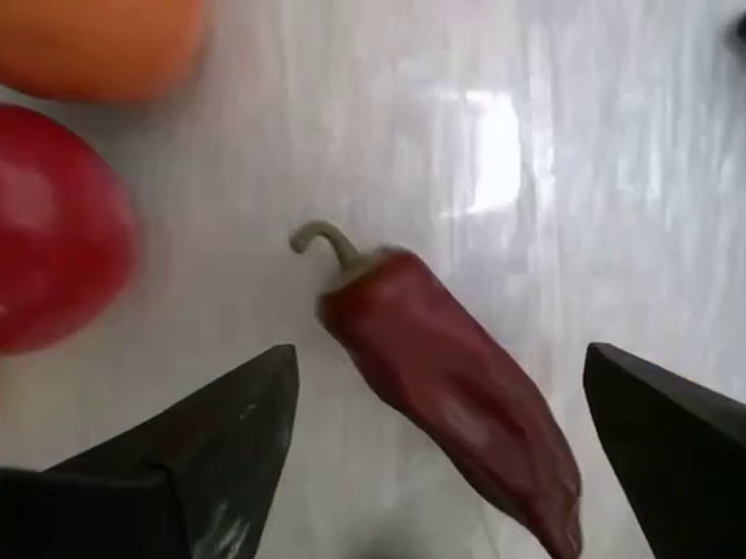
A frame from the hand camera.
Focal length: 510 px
fingertips to the dark red chili at [443, 381], forward component along the gripper's pointing direction only? 40 mm
